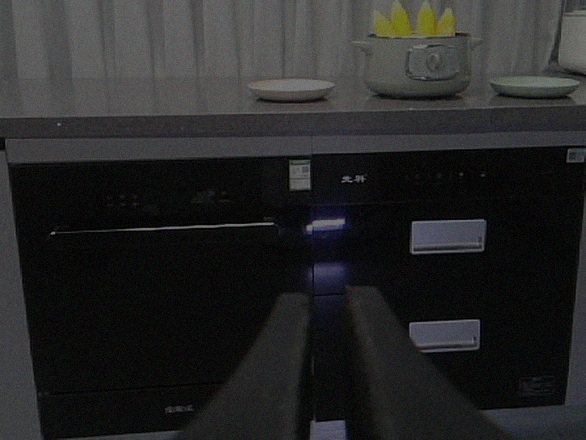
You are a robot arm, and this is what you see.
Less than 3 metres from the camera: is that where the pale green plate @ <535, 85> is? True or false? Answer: true
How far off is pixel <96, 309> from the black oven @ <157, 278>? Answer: about 0.14 metres
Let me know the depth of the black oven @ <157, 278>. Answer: about 1.38 metres
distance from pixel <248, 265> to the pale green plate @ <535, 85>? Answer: about 0.79 metres
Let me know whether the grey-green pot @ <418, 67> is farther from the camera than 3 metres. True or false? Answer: false
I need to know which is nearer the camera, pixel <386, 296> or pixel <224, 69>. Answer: pixel <386, 296>
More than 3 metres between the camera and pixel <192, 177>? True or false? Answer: false
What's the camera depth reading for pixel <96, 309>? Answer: about 1.39 metres
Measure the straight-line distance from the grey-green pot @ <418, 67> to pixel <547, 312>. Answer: about 0.63 metres
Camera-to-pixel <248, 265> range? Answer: about 1.39 metres
